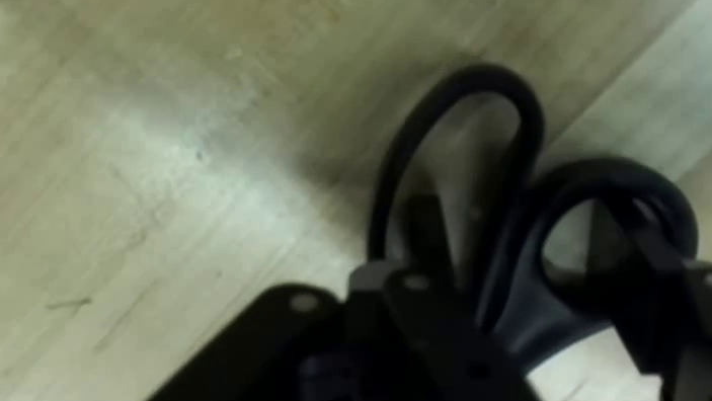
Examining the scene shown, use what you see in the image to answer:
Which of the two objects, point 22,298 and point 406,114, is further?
point 22,298

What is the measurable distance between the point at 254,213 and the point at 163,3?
0.05 m

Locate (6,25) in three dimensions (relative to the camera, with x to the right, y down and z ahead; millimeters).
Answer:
(-76, -38, 163)

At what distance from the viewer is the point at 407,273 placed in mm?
127

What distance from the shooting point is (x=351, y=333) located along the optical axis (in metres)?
0.12

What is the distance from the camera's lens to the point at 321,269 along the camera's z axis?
17.7cm

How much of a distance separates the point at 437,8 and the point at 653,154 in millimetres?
58

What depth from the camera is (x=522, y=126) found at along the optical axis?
16.0 centimetres

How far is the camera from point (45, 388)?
0.19 m

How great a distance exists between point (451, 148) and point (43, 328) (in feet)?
0.36

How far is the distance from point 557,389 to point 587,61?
8.2 centimetres

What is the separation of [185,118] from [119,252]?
0.04m

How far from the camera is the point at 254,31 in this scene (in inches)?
6.30

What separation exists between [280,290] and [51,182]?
3.22 inches

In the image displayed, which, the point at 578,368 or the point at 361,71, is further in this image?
the point at 578,368

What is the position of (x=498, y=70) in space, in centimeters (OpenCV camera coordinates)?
(3.0, -2.8, 15.6)

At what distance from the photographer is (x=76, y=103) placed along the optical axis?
0.551 ft

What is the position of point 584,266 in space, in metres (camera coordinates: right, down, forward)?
(0.054, 0.016, 0.175)

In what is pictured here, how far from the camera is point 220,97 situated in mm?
165

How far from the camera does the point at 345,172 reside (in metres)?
0.17
